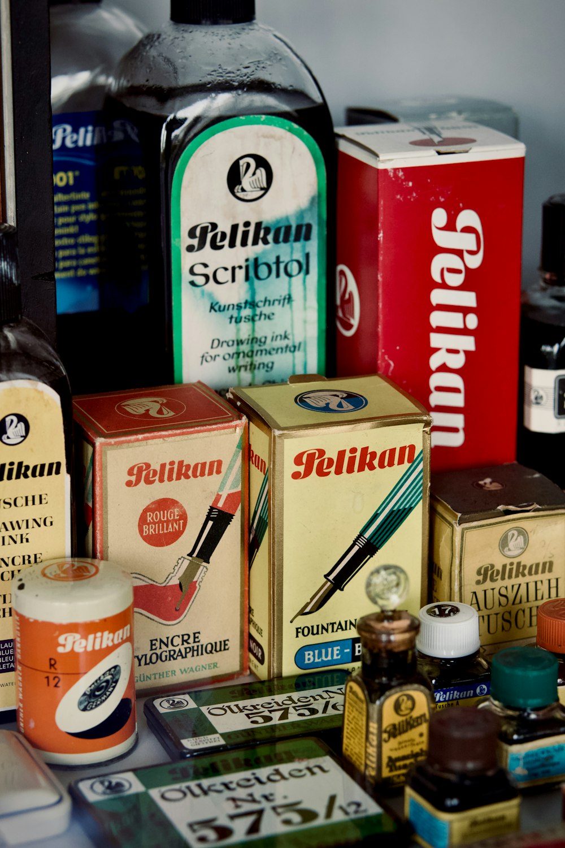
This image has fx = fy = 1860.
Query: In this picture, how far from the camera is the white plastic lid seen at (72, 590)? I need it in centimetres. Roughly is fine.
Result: The range from the camera to the white plastic lid seen at (72, 590) is 68 cm.
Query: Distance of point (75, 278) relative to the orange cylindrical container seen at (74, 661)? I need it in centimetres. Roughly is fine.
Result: Between the orange cylindrical container seen at (74, 661) and point (75, 278), the distance is 23 cm.
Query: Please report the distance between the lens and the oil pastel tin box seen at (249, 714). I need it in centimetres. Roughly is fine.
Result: The distance from the camera to the oil pastel tin box seen at (249, 714) comes out to 72 cm.
